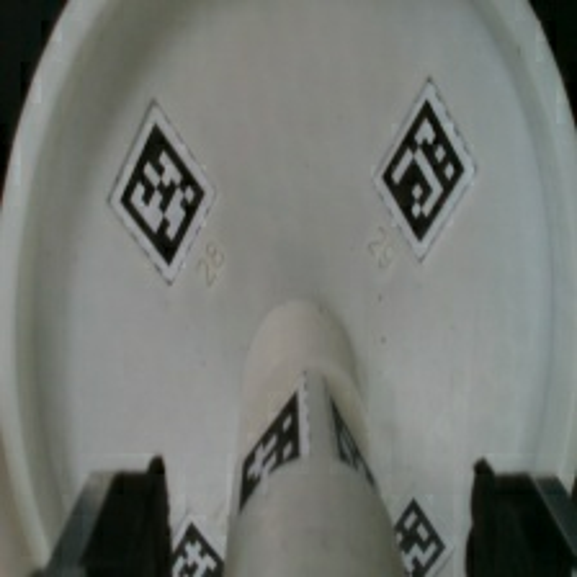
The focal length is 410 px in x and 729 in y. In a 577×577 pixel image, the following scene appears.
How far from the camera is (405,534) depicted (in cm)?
16.6

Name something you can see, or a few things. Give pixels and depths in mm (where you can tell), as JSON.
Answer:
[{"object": "disc", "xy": [284, 155], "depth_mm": 135}, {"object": "cylinder", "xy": [305, 413]}]

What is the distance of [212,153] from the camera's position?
0.133 metres

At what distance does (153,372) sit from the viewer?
0.147m

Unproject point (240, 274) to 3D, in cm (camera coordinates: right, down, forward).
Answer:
(-1.8, -0.2, 14.2)

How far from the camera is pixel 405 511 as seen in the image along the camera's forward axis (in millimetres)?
164

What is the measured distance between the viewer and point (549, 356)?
0.503 feet

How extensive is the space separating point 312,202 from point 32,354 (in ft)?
0.322

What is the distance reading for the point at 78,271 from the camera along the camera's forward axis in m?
0.136

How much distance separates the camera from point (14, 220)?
12.1cm

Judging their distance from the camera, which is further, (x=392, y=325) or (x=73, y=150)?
(x=392, y=325)

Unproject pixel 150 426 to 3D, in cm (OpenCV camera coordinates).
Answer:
(-5.2, 3.0, 15.1)

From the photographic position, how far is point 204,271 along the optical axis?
0.463 ft

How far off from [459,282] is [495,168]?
2.5 cm

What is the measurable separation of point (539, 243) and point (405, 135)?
5.4cm
